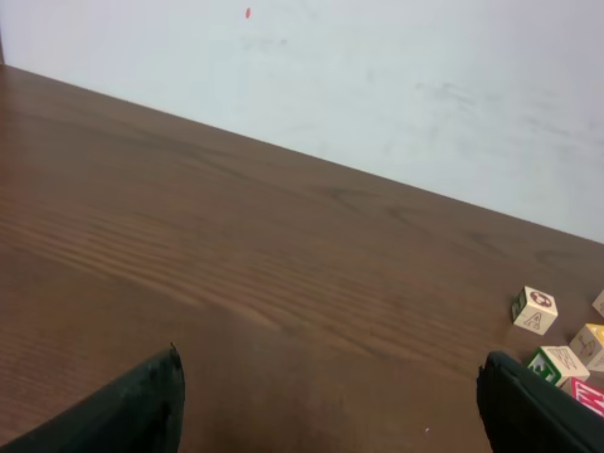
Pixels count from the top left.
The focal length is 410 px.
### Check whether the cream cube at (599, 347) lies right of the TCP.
yes

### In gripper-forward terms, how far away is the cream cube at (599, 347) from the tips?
About 20.5 cm along the axis.

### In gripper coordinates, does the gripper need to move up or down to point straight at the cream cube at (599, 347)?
Move the gripper down.

